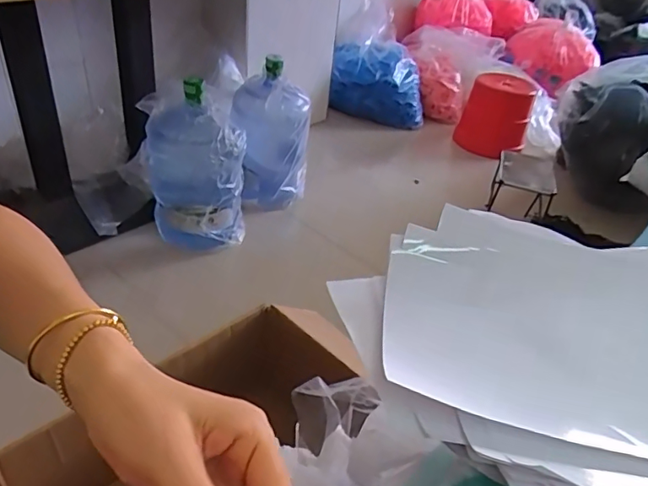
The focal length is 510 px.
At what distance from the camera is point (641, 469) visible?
0.891 feet

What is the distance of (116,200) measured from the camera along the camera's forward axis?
5.297 ft

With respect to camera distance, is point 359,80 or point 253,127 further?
point 359,80

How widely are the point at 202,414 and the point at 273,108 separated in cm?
146.5

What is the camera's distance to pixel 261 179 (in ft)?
5.623

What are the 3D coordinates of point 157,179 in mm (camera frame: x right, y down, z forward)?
(-465, -178, 1432)

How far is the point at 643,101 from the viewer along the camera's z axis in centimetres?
173.8

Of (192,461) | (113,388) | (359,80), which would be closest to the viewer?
(192,461)

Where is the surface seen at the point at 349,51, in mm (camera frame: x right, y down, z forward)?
(115, -853, 2302)

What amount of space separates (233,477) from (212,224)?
4.143ft

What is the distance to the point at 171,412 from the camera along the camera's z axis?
233 millimetres

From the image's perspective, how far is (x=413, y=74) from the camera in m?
2.358

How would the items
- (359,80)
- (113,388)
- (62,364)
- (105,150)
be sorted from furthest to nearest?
(359,80) → (105,150) → (62,364) → (113,388)

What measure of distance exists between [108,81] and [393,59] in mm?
1306

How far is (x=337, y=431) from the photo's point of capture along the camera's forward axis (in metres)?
0.638

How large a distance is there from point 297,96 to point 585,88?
1.031 meters

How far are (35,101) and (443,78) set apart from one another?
72.22 inches

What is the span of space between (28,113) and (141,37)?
1.201 feet

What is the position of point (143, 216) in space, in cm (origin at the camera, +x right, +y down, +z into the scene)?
(-56.8, -8.3, 160.8)

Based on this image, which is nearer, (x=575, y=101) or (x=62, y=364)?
(x=62, y=364)

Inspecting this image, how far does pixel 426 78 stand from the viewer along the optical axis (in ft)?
8.047

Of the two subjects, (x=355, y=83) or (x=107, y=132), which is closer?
(x=107, y=132)

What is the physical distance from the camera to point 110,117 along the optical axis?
5.236 ft
